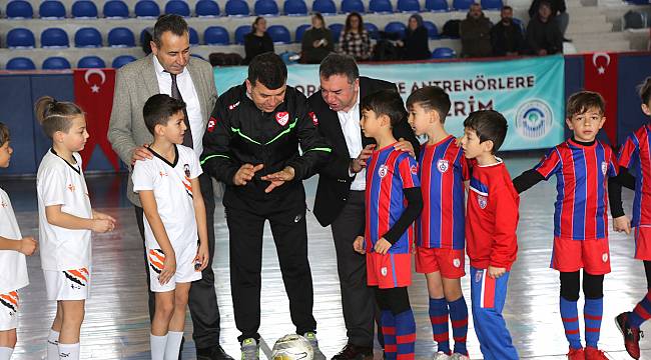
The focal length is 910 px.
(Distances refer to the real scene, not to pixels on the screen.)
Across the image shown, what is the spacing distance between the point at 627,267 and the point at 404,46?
30.7ft

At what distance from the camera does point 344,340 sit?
586 cm

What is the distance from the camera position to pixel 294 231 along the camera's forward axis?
5.35m

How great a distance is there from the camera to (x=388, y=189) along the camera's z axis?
4.92 m

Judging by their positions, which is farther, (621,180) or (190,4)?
(190,4)

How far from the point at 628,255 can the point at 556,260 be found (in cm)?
315

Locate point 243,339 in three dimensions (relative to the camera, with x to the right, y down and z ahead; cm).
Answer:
(-49, 95, 539)

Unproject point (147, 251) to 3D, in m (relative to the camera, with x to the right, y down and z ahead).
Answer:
(-0.97, 0.39, 4.96)

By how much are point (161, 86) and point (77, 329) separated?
1.51 metres

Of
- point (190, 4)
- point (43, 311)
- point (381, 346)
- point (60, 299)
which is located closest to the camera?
point (60, 299)

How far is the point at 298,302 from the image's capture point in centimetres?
544

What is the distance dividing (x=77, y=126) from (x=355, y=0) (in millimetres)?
14588

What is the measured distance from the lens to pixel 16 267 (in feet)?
15.2

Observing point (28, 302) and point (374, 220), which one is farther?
point (28, 302)

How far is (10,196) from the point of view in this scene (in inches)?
495

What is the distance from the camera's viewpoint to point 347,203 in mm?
5359

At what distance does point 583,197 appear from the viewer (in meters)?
5.13

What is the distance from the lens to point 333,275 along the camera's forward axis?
7617mm

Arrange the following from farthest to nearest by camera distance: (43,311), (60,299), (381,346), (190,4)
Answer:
(190,4) → (43,311) → (381,346) → (60,299)

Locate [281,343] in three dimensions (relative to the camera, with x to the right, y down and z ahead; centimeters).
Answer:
(-24, 90, 498)

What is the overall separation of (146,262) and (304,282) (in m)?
0.95

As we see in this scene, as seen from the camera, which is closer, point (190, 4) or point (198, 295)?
point (198, 295)

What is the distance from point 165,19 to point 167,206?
107 cm
